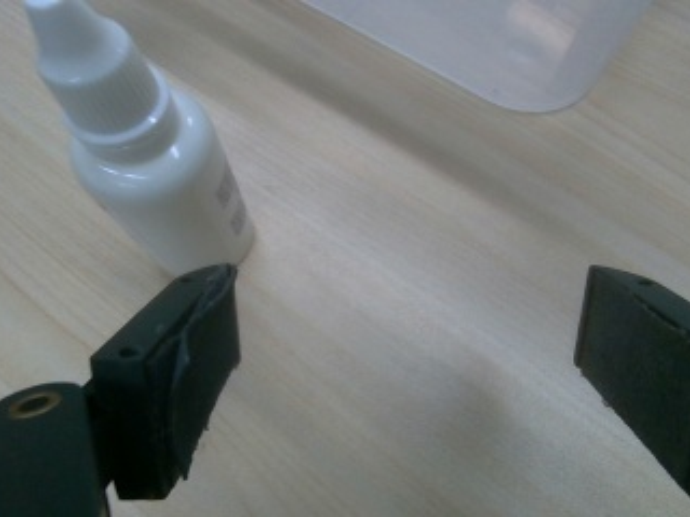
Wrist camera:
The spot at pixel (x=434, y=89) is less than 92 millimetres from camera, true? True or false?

false

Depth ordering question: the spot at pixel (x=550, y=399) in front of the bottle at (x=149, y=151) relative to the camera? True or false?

false

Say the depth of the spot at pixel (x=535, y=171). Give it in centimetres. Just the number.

15.5

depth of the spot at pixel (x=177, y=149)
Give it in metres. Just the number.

0.096

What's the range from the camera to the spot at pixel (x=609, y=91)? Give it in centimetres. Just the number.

16.8

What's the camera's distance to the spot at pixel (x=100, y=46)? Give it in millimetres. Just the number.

77

